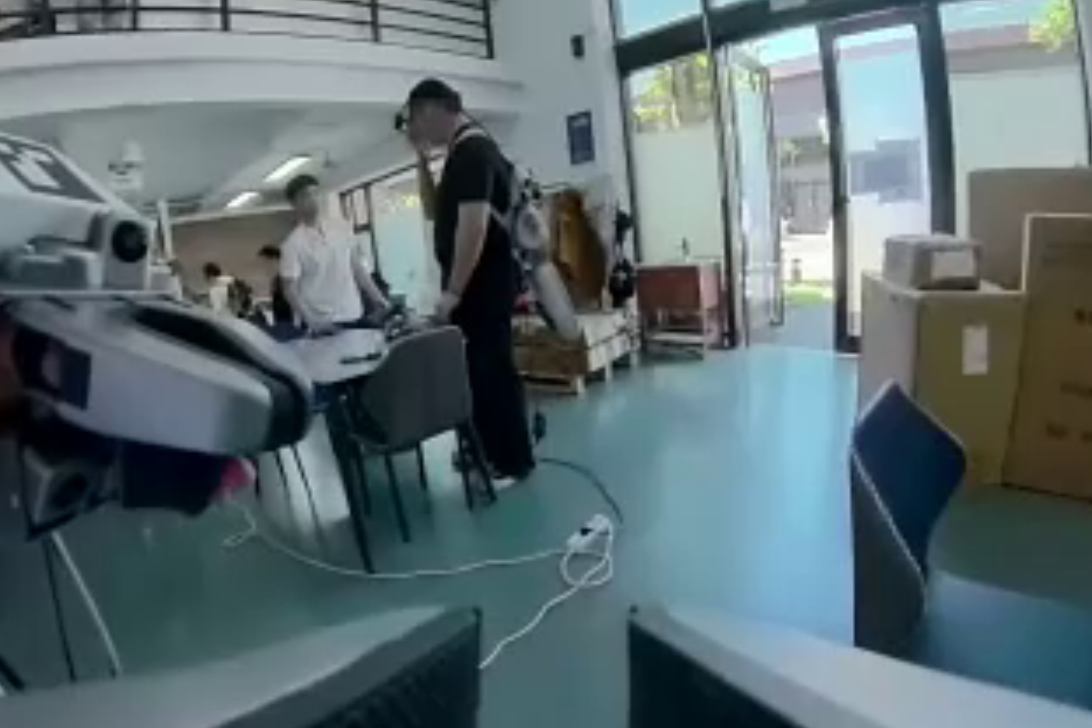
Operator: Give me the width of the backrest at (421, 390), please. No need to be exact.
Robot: ~0.4 m
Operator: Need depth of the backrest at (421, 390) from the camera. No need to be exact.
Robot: ~1.9 m
